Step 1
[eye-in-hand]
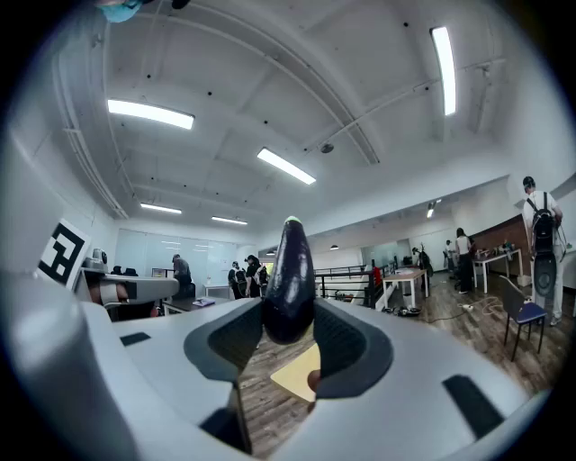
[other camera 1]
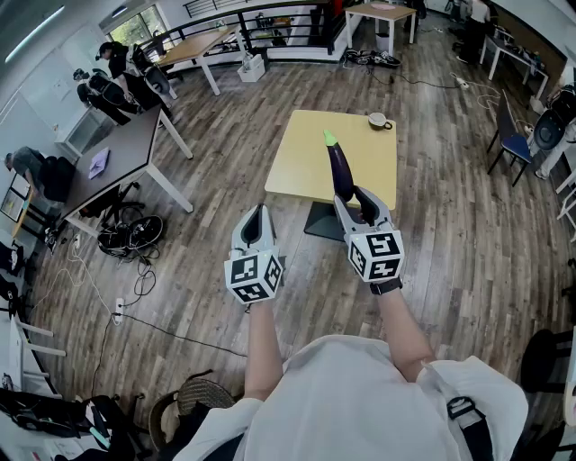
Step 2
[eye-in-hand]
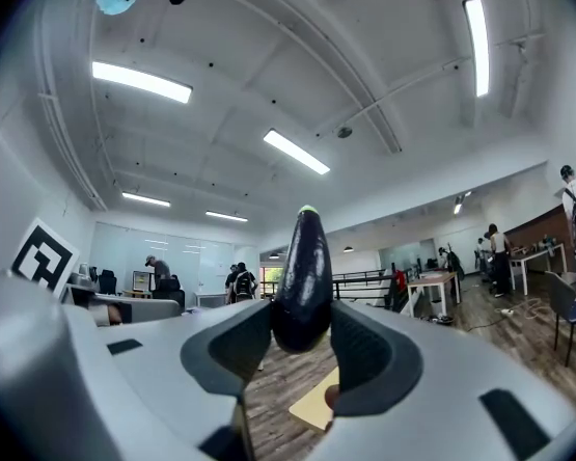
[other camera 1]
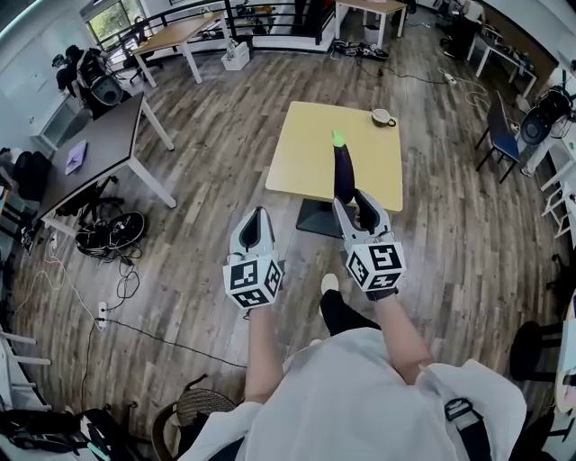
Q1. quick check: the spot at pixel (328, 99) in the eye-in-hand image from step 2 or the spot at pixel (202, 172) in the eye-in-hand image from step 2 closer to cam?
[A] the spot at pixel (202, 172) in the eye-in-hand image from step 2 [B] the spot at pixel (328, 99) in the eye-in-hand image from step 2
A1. B

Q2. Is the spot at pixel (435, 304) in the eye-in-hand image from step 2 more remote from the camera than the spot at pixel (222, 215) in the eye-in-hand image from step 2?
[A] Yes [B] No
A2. B

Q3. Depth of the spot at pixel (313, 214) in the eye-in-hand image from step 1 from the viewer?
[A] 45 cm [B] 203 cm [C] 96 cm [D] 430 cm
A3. D

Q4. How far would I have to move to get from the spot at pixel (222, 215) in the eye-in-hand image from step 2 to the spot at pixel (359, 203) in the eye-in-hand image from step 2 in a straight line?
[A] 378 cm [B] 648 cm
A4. A

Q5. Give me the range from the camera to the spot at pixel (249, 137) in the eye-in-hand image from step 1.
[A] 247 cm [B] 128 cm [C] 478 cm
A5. A

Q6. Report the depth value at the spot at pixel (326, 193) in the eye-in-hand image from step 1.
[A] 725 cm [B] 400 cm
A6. B

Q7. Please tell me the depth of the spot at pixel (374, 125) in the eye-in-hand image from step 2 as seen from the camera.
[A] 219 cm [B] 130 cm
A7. A

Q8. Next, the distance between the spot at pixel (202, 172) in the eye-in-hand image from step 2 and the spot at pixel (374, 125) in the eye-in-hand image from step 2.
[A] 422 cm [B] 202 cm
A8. A

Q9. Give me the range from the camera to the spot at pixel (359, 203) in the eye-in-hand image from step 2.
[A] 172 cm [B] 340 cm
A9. B

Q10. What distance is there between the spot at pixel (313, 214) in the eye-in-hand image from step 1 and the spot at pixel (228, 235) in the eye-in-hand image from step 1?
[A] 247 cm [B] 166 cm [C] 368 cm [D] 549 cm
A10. C

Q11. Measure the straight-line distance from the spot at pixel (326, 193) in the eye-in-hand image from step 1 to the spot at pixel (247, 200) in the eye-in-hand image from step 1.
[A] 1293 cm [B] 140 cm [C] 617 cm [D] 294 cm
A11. D

